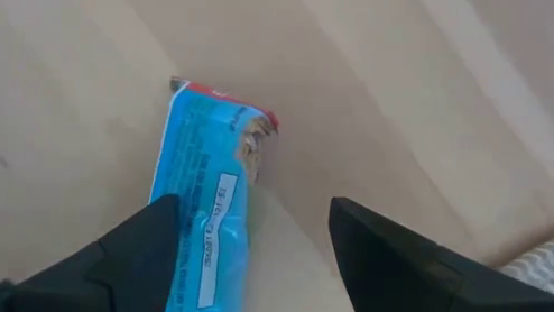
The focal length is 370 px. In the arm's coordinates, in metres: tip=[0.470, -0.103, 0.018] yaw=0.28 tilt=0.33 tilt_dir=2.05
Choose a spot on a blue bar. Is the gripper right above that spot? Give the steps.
Blue bar: at (206, 250)
Going straight down, the gripper lands at: (257, 206)
Offset right in the image ≈ -0.015 m
Offset up in the image ≈ -0.008 m
Image right, in the arm's axes = (cos(yaw), sin(yaw)) = (cos(0.28), sin(0.28)) = (0.961, 0.276)
Image up, in the arm's axes = (-sin(yaw), cos(yaw)) = (-0.276, 0.961)
Move = offset right × image right + offset up × image up = -0.015 × (0.961, 0.276) + (-0.008) × (-0.276, 0.961) = (-0.012, -0.012) m
Target = tip + move = (0.470, -0.103) + (-0.012, -0.012) = (0.458, -0.115) m
Length of the move = √((-0.012)² + (-0.012)²) = 0.017 m
Lined up (within 0.02 m)? 0.017 < 0.02, so yes
